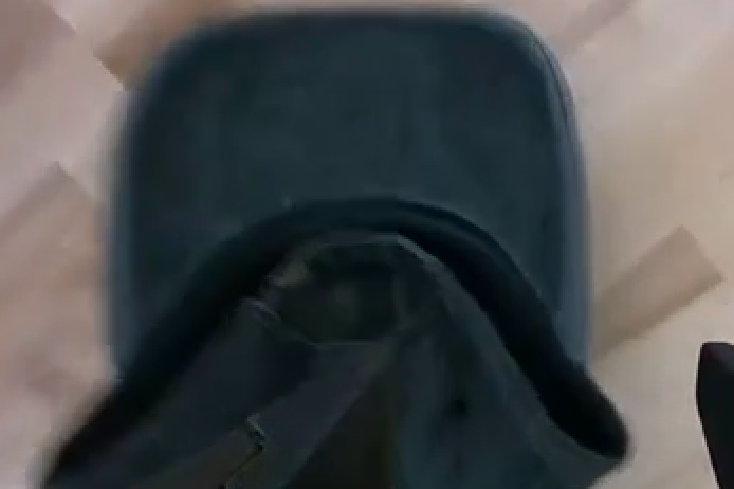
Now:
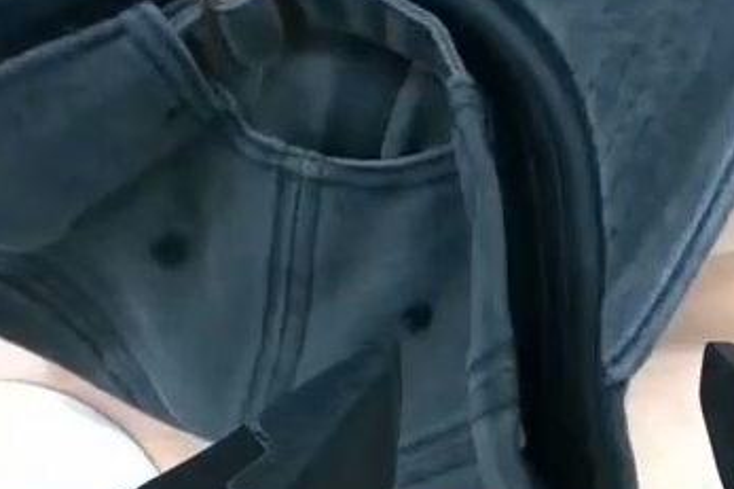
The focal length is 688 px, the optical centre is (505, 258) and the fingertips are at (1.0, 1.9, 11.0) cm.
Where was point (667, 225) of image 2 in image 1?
[567, 284]
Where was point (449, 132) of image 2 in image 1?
[433, 291]
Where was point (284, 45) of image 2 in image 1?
[320, 288]
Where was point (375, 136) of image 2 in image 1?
[390, 312]
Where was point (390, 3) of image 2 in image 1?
[372, 242]
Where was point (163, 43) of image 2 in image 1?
[263, 315]
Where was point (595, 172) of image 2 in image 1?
[523, 277]
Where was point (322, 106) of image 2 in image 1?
[353, 309]
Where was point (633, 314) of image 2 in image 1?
[569, 332]
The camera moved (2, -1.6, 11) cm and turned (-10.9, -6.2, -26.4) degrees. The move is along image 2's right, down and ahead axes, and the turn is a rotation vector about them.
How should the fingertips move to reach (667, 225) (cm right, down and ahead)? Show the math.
Match in image 1: (567, 284)
Lens distortion: small, but the shift is too small to rely on once the turn is undone
Depth ~ 11.8 cm
Right of the camera = (x - centre x) * depth / focal length = (667 - 505) * 11.8 / 688 = 2.8 cm
Down from the camera = (y - centre y) * depth / focal length = (225 - 258) * 11.8 / 688 = -0.6 cm
From the fingertips = (right, down, depth) - fingertips = (2.8, -0.6, 11.8) - (1.0, 1.9, 11.0) = (1.8, -2.5, 0.8) cm
Would closing now pinch that exact spot? no
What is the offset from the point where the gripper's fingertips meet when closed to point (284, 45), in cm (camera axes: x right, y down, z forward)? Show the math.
Match in image 1: (320, 288)
Lens distortion: small
Without the rotation = (320, 288) rotated by (10.9, 6.2, 26.4) degrees = (428, 93)
Shift in x = 428 - 284 = 144 px
Pixels from centre = 428 - 505 = -77 px
Depth = (focal length * move right - pixels from centre * move ahead) / shift = (688 * 2 - (-77) * 11) / 144 = (1376 - (-847)) / 144 = 2223 / 144 = 15.4 cm
Right of the camera = (x - centre x) * depth / focal length = (284 - 505) * 15.4 / 688 = -4.9 cm
Down from the camera = (y - centre y) * depth / focal length = (45 - 258) * 15.4 / 688 = -4.8 cm
From the fingertips = (right, down, depth) - fingertips = (-4.9, -4.8, 15.4) - (1.0, 1.9, 11.0) = (-5.9, -6.7, 4.4) cm
Would closing now pinch that exact spot? no
